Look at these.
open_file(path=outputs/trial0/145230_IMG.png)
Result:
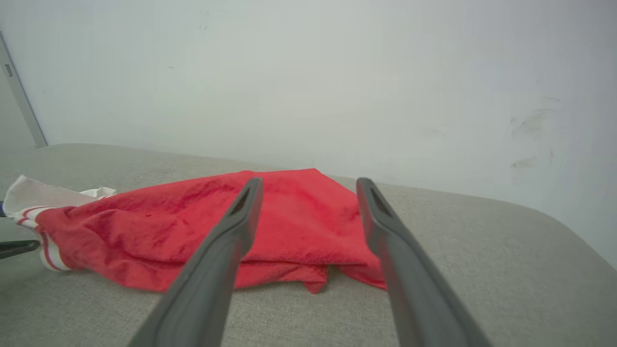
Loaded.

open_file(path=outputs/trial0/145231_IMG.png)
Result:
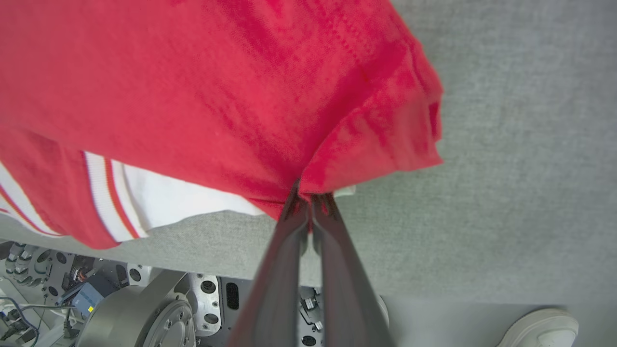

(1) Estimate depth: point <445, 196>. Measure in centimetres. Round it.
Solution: 10
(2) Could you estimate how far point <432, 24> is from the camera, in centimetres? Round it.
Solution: 8
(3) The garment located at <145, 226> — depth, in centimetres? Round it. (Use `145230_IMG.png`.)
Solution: 22
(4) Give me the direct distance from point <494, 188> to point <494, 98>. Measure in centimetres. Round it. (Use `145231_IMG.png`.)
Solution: 4
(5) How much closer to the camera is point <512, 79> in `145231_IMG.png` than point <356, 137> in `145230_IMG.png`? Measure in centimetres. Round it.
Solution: 48
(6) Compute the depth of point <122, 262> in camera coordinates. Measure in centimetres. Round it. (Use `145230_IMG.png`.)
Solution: 20
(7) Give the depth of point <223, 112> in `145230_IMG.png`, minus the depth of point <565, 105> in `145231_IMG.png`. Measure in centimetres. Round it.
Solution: 52
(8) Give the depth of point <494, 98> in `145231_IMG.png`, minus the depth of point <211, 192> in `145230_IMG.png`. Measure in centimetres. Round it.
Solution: -19
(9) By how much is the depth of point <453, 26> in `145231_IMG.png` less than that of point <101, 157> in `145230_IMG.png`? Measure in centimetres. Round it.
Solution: 37
